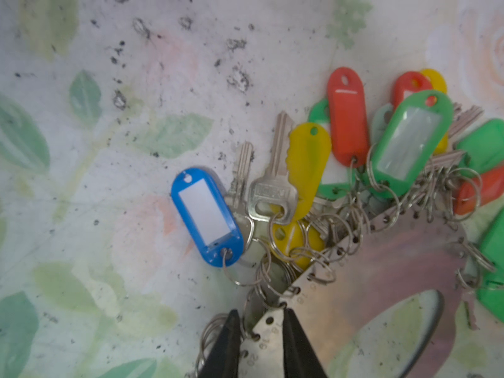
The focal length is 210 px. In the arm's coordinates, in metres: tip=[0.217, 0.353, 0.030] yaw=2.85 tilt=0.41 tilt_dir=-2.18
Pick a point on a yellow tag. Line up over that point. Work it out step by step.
Yellow tag: at (434, 76)
Going straight down, the gripper lands at: (253, 297)
Offset right in the image ≈ 0.102 m
Offset up in the image ≈ 0.112 m
Image right, in the arm's axes = (cos(yaw), sin(yaw)) = (cos(2.85), sin(2.85)) = (-0.958, 0.287)
Image up, in the arm's axes = (-sin(yaw), cos(yaw)) = (-0.287, -0.958)
Move = offset right × image right + offset up × image up = 0.102 × (-0.958, 0.287) + 0.112 × (-0.287, -0.958) = (-0.130, -0.078) m
Target = tip + move = (0.217, 0.353) + (-0.130, -0.078) = (0.087, 0.275) m
Length of the move = √((-0.130)² + (-0.078)²) = 0.152 m
Lined up before the move (within 0.02 m)? 0.152 ≥ 0.02, so no
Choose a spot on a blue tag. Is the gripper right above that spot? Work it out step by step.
Blue tag: at (196, 196)
Going straight down, the gripper lands at: (253, 297)
Offset right in the image ≈ -0.028 m
Offset up in the image ≈ 0.051 m
Image right, in the arm's axes = (cos(yaw), sin(yaw)) = (cos(2.85), sin(2.85)) = (-0.958, 0.287)
Image up, in the arm's axes = (-sin(yaw), cos(yaw)) = (-0.287, -0.958)
Move = offset right × image right + offset up × image up = -0.028 × (-0.958, 0.287) + 0.051 × (-0.287, -0.958) = (0.012, -0.057) m
Target = tip + move = (0.217, 0.353) + (0.012, -0.057) = (0.229, 0.296) m
Length of the move = √(0.012² + (-0.057)²) = 0.058 m
Lined up (within 0.02 m)? 0.058 ≥ 0.02, so no
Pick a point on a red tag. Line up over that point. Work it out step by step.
Red tag: at (346, 87)
Going straight down, the gripper lands at: (253, 297)
Offset right in the image ≈ 0.048 m
Offset up in the image ≈ 0.103 m
Image right, in the arm's axes = (cos(yaw), sin(yaw)) = (cos(2.85), sin(2.85)) = (-0.958, 0.287)
Image up, in the arm's axes = (-sin(yaw), cos(yaw)) = (-0.287, -0.958)
Move = offset right × image right + offset up × image up = 0.048 × (-0.958, 0.287) + 0.103 × (-0.287, -0.958) = (-0.076, -0.085) m
Target = tip + move = (0.217, 0.353) + (-0.076, -0.085) = (0.141, 0.268) m
Length of the move = √((-0.076)² + (-0.085)²) = 0.114 m
Lined up before the move (within 0.02 m)? 0.114 ≥ 0.02, so no
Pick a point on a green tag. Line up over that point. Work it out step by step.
Green tag: at (488, 145)
Going straight down, the gripper lands at: (253, 297)
Offset right in the image ≈ 0.143 m
Offset up in the image ≈ 0.077 m
Image right, in the arm's axes = (cos(yaw), sin(yaw)) = (cos(2.85), sin(2.85)) = (-0.958, 0.287)
Image up, in the arm's axes = (-sin(yaw), cos(yaw)) = (-0.287, -0.958)
Move = offset right × image right + offset up × image up = 0.143 × (-0.958, 0.287) + 0.077 × (-0.287, -0.958) = (-0.159, -0.033) m
Target = tip + move = (0.217, 0.353) + (-0.159, -0.033) = (0.058, 0.320) m
Length of the move = √((-0.159)² + (-0.033)²) = 0.162 m
Lined up before the move (within 0.02 m)? 0.162 ≥ 0.02, so no
